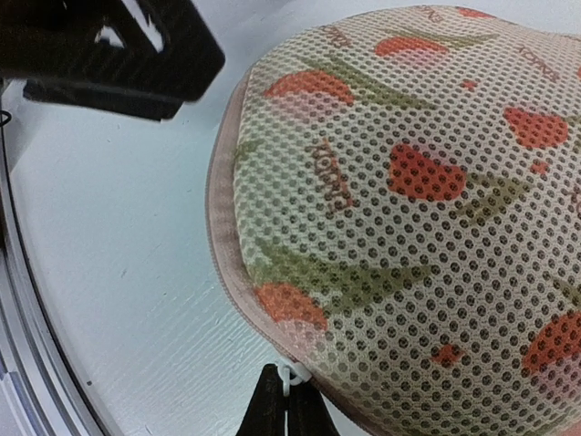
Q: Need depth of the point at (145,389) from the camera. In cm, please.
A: 14.2
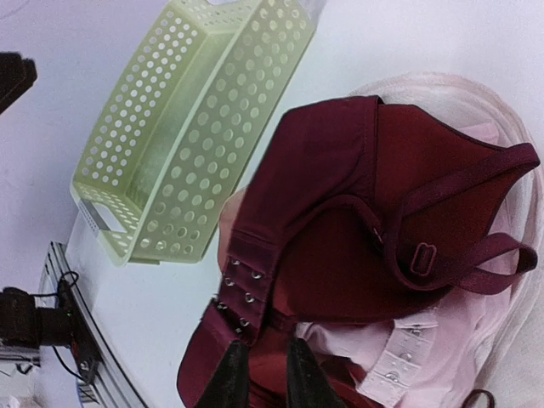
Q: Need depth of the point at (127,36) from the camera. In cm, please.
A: 43.3
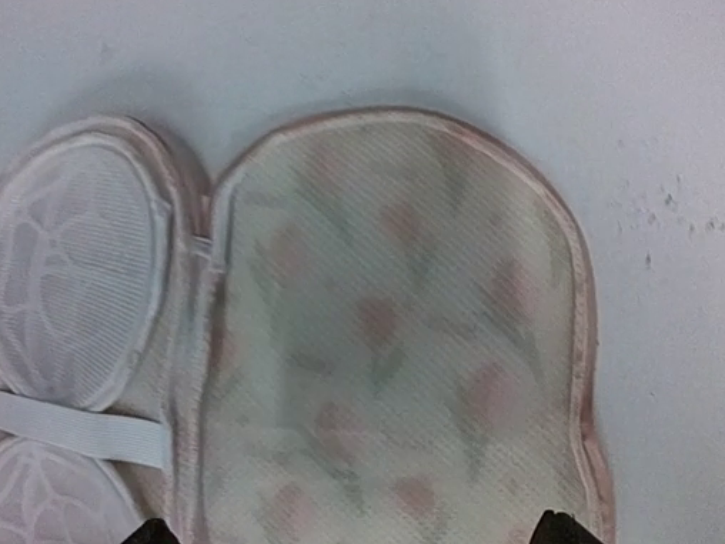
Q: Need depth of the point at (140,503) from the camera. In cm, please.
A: 20.6
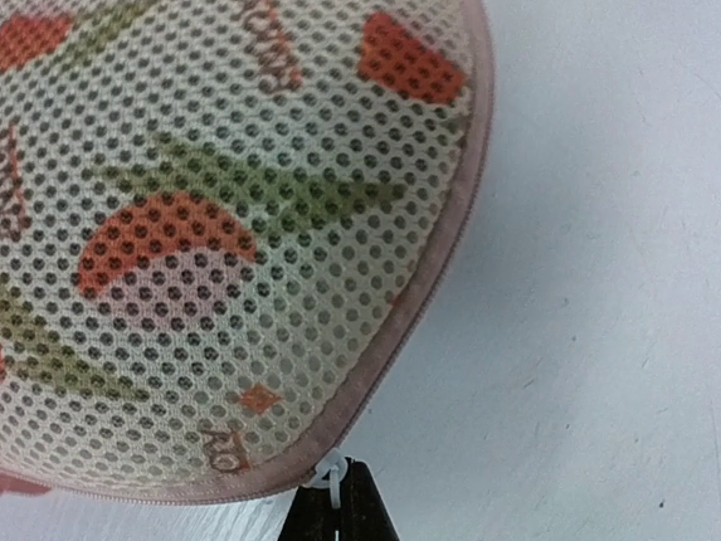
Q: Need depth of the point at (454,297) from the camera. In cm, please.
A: 13.4
